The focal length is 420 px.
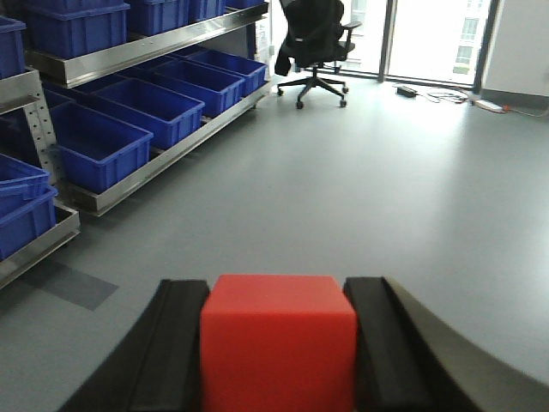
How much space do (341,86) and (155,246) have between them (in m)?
2.55

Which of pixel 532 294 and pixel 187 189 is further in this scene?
pixel 187 189

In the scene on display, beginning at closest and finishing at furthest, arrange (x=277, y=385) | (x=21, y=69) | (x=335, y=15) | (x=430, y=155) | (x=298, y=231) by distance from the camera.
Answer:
(x=277, y=385) → (x=21, y=69) → (x=298, y=231) → (x=430, y=155) → (x=335, y=15)

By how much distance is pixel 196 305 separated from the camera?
3.96 inches

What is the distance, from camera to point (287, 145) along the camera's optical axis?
2.76 metres

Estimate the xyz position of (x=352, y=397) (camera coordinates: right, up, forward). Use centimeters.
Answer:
(1.8, -4.6, 9.6)

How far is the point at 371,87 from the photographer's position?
390.5 centimetres

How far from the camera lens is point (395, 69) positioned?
3.92 metres

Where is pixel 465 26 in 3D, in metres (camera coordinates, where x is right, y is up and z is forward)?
(1.591, 1.372, 3.546)

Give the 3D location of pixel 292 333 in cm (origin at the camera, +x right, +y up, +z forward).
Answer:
(0.4, -3.0, 9.1)

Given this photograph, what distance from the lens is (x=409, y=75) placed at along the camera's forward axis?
388.9 cm

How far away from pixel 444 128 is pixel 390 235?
4.817 ft

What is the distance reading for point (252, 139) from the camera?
284.5cm

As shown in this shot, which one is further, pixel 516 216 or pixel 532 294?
pixel 516 216

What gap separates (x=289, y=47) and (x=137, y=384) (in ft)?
11.90

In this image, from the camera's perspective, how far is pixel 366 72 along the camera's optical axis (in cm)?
403.4

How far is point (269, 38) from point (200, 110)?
4.521ft

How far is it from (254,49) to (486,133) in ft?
5.93

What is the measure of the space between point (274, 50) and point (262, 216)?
2.11m

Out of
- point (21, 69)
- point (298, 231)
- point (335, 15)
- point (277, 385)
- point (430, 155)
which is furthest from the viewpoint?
point (335, 15)

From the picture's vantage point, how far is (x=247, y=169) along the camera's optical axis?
2.45m

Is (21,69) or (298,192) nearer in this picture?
(21,69)

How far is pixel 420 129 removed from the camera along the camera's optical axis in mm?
3004
